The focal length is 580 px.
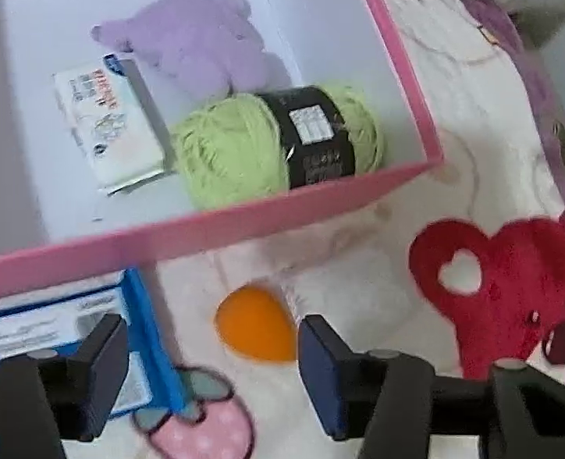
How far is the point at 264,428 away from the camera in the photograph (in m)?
0.344

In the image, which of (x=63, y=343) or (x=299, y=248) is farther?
(x=299, y=248)

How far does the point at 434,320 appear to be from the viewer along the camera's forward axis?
0.406m

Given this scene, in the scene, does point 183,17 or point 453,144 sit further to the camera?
point 453,144

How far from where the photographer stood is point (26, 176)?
0.324 meters

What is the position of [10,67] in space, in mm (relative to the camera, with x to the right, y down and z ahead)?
(-174, -104, 336)

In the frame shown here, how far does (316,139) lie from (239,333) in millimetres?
124

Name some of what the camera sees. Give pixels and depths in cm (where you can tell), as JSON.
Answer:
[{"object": "green yarn ball", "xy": [271, 144], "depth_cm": 31.2}, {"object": "purple plush toy", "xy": [193, 39], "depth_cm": 34.1}, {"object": "orange ball", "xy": [252, 326], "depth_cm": 34.8}, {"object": "pink box", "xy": [123, 248]}, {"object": "white tissue pack", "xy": [108, 121], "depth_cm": 33.2}, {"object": "blue packet", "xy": [45, 335], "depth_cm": 29.5}]

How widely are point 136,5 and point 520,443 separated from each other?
38.5cm

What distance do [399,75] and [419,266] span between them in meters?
0.148

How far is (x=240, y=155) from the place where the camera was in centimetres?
30.8

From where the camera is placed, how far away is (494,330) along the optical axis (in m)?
0.421

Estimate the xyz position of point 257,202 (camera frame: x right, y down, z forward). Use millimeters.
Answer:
(-11, -12, 258)

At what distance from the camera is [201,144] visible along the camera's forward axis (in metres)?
0.309

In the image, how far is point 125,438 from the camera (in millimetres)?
313

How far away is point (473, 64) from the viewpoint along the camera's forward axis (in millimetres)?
481

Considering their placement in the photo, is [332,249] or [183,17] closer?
[183,17]

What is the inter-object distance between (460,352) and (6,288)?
307 mm
